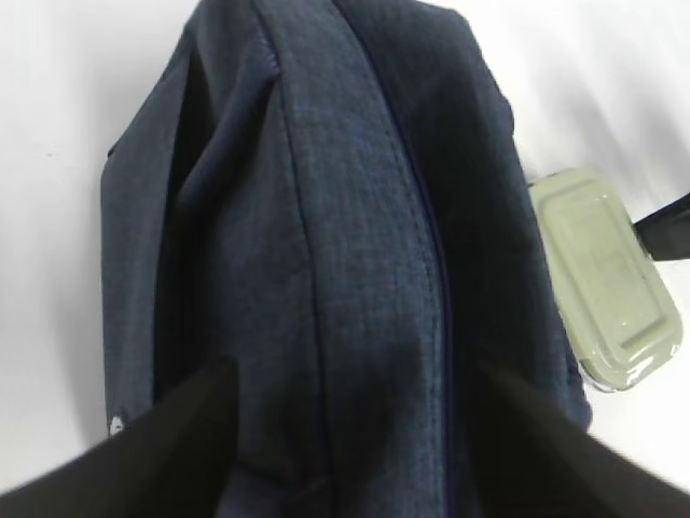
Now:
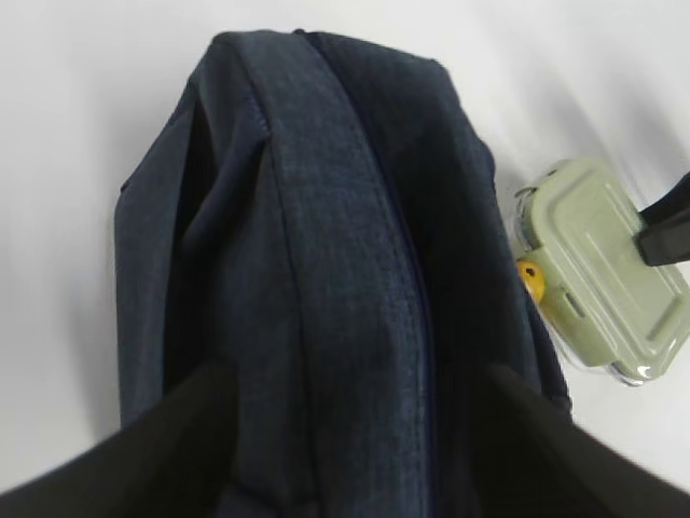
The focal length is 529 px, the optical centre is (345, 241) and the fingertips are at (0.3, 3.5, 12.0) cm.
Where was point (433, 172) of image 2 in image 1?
[453, 127]
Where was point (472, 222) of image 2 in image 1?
[495, 181]
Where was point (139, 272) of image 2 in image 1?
[128, 238]
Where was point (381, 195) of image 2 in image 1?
[397, 149]
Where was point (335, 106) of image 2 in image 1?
[347, 51]
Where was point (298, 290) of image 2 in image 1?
[309, 243]
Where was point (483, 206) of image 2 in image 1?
[506, 163]
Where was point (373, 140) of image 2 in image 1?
[387, 92]
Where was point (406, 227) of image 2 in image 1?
[423, 184]
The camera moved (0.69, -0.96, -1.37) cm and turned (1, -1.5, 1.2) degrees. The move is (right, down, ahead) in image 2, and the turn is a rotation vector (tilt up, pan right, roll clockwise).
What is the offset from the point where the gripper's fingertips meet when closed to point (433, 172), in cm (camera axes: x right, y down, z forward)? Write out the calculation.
Match in image 1: (453, 127)
Lens distortion: small
Corrected for the turn = (453, 127) rotated by (-1, 1.5, -1.2) degrees = (465, 134)
Parallax in y = 134 − 172 = -38 px
Pixels from centre = 134 − 241 = -107 px
Depth = (focal length × move down − pixels from centre × move ahead) ÷ parallax = (529 × (-0.96) − (-107) × (-1.37)) ÷ (-38) = (-507.84 − 146.59) ÷ (-38) = -654.43 ÷ (-38) = 17.2 cm
Right of the camera = (x − centre x) × depth ÷ focal length = (433 − 345) × 17.2 ÷ 529 = 2.9 cm
Down from the camera = (y − centre y) × depth ÷ focal length = (172 − 241) × 17.2 ÷ 529 = -2.2 cm
From the fingertips = (right, down, depth) − fingertips = (2.9, -2.2, 17.2) − (0.3, 3.5, 12.0) = (2.6, -5.7, 5.2) cm
If I closed now, would that point be between the fingertips? no
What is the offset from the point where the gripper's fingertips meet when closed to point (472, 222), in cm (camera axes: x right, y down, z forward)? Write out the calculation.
Match in image 1: (495, 181)
Lens distortion: small
Corrected for the turn = (495, 181) rotated by (-1, 1.5, -1.2) degrees = (509, 187)
Parallax in x = 509 − 472 = 37 px
Pixels from centre = 509 − 345 = 164 px
Depth = (focal length × move right − pixels from centre × move ahead) ÷ parallax = (529 × 0.69 − 164 × (-1.37)) ÷ 37 = (365.01 − (-224.68)) ÷ 37 = 589.69 ÷ 37 = 15.9 cm
Right of the camera = (x − centre x) × depth ÷ focal length = (472 − 345) × 15.9 ÷ 529 = 3.8 cm
Down from the camera = (y − centre y) × depth ÷ focal length = (222 − 241) × 15.9 ÷ 529 = -0.6 cm
From the fingertips = (right, down, depth) − fingertips = (3.8, -0.6, 15.9) − (0.3, 3.5, 12.0) = (3.5, -4.1, 3.9) cm
If I closed now, would that point be between the fingertips? no
